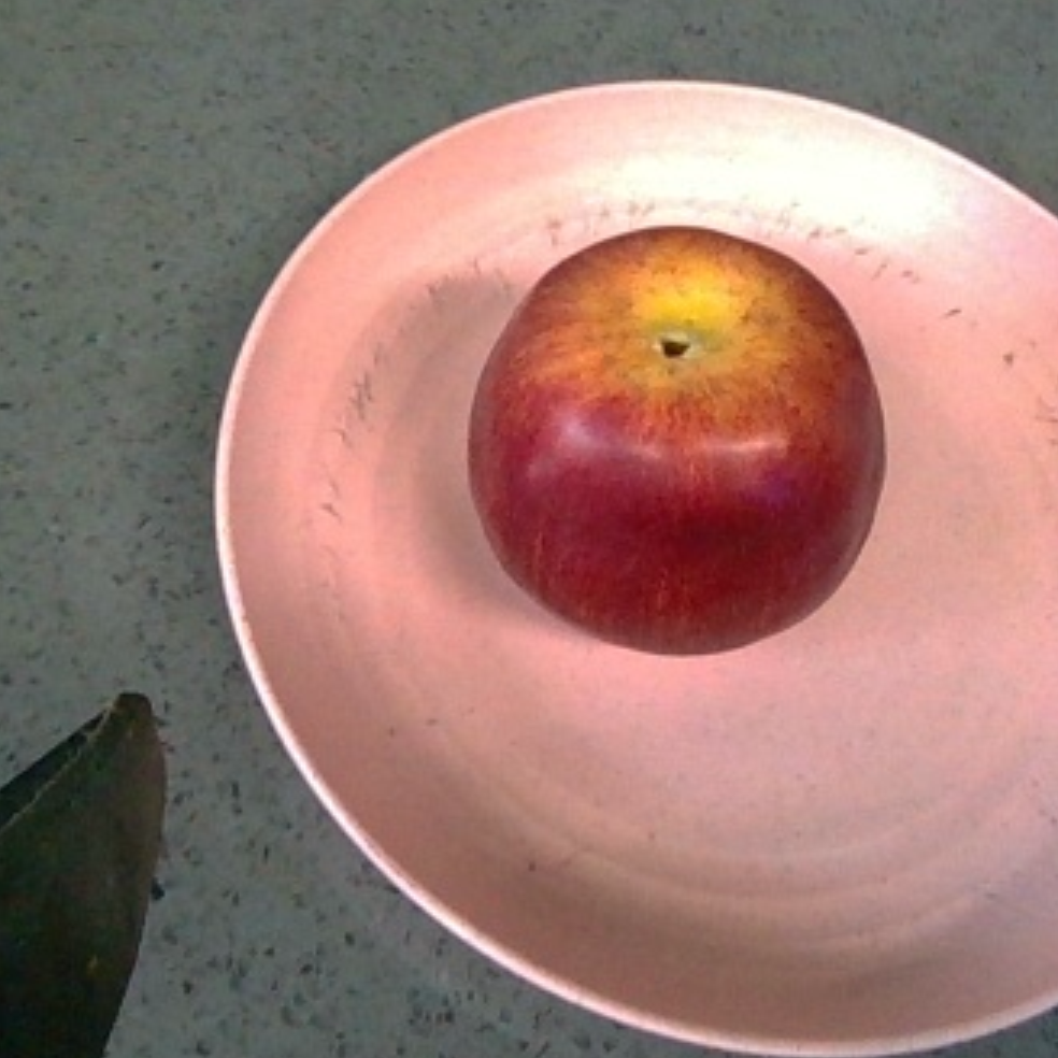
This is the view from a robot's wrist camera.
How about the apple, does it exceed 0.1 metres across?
No

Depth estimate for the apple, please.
Roughly 0.214 metres

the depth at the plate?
Roughly 0.259 metres

